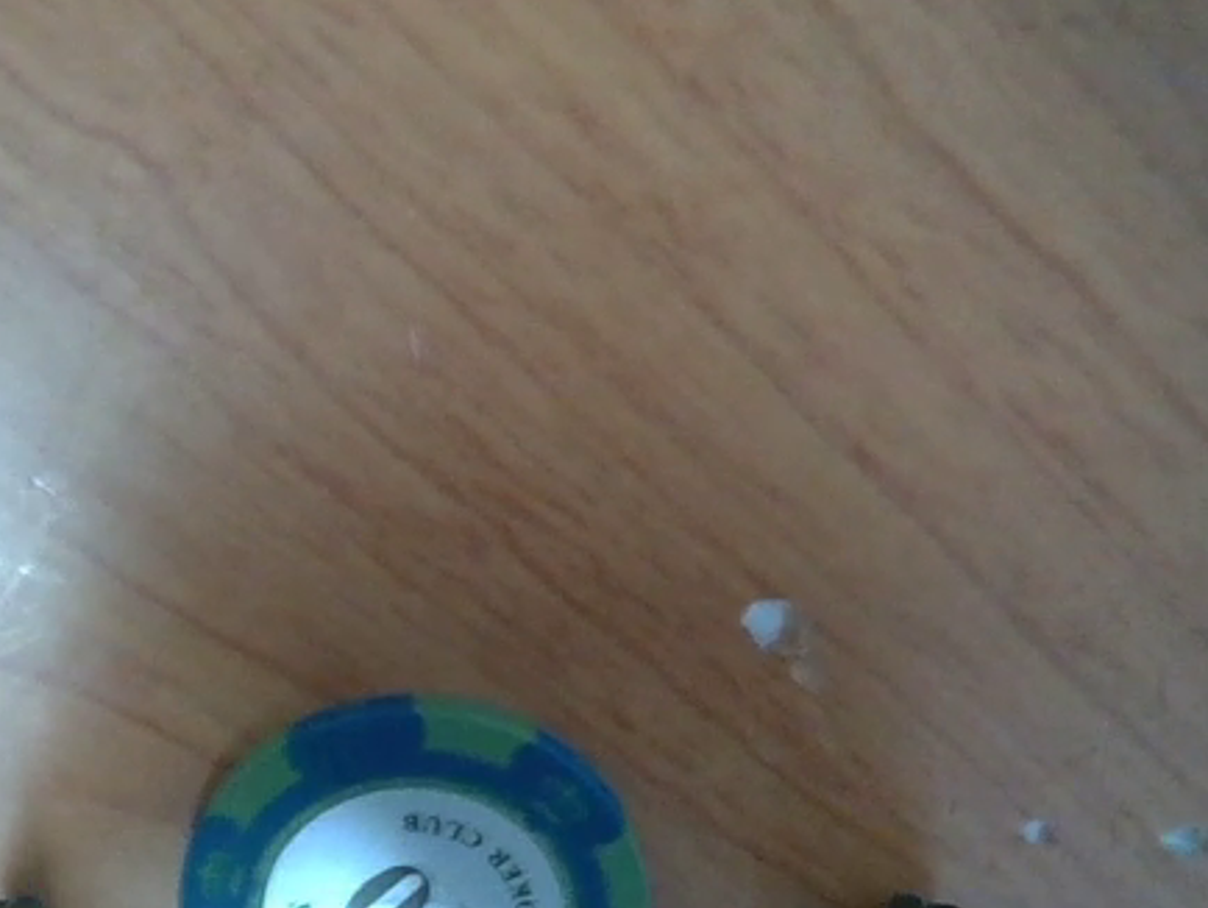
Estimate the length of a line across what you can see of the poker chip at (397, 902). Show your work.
True size: about 4.0 cm
Endpoints: (182, 902), (647, 902)
Apparent size = 647 - 182 = 465 px
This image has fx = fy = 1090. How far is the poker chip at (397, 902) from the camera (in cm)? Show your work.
Distance from the camera = focal length * true size / apparent size = 1090 * 4.0 / 465 = 9.4 cm
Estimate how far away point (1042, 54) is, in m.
0.073
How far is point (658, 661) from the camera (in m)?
0.088
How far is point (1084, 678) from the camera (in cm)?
8.8
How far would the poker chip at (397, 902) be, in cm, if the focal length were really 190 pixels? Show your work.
Distance from the camera = focal length * true size / apparent size = 190 * 4.0 / 465 = 1.6 cm
